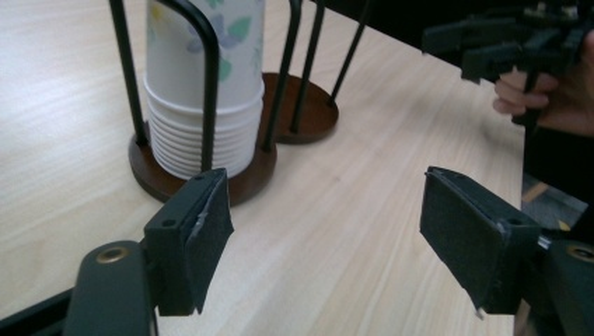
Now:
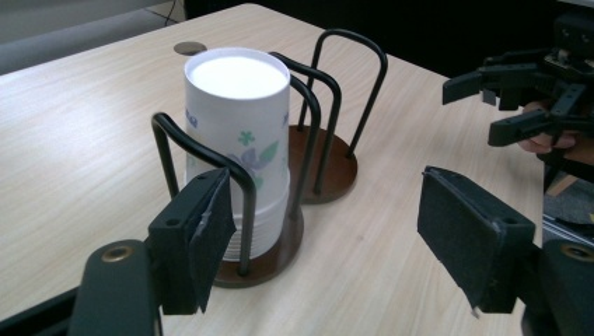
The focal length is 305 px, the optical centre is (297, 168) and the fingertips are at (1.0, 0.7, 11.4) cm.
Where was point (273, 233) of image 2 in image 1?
[240, 152]
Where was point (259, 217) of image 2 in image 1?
[223, 120]
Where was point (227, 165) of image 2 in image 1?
[193, 14]
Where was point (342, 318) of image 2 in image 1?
[312, 249]
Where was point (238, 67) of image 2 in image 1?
out of view
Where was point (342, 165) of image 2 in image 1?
[322, 112]
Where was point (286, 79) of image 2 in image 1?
out of view
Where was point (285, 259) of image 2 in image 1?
[252, 186]
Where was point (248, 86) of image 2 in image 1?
out of view
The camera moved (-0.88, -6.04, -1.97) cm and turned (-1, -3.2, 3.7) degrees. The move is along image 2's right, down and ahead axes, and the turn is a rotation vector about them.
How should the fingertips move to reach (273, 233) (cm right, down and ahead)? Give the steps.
In image 1: (240, 152)
Lens distortion: small
Without the rotation = (240, 152) rotated by (1, 3.2, -3.7) degrees = (256, 150)
Disparity in y = 150 - 233 = -83 px
Pixels from centre = 150 - 168 = -18 px
Depth = (focal length * move down - pixels from centre * move ahead) / disparity = (305 * (-6.04) - (-18) * (-1.97)) / (-83) = (-1842.2 - 35.46) / (-83) = -1877.66 / (-83) = 22.6 cm
Right of the camera = (x - centre x) * depth / focal length = (273 - 297) * 22.6 / 305 = -1.8 cm
Down from the camera = (y - centre y) * depth / focal length = (233 - 168) * 22.6 / 305 = 4.8 cm
Offset = (right, down, depth) - fingertips = (-1.8, 4.8, 22.6) - (1.0, 0.7, 11.4) = (-2.8, 4.1, 11.2) cm
Would closing now pinch that exact spot? no
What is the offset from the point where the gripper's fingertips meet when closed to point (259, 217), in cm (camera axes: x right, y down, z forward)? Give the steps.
In image 1: (223, 120)
Lens distortion: small
Without the rotation = (223, 120) rotated by (1, 3.2, -3.7) degrees = (238, 119)
Disparity in y = 119 - 217 = -98 px
Pixels from centre = 119 - 168 = -49 px
Depth = (focal length * move down - pixels from centre * move ahead) / disparity = (305 * (-6.04) - (-49) * (-1.97)) / (-98) = (-1842.2 - 96.53) / (-98) = -1938.73 / (-98) = 19.8 cm
Right of the camera = (x - centre x) * depth / focal length = (259 - 297) * 19.8 / 305 = -2.5 cm
Down from the camera = (y - centre y) * depth / focal length = (217 - 168) * 19.8 / 305 = 3.2 cm
Offset = (right, down, depth) - fingertips = (-2.5, 3.2, 19.8) - (1.0, 0.7, 11.4) = (-3.5, 2.5, 8.4) cm
Would closing now pinch that exact spot? no
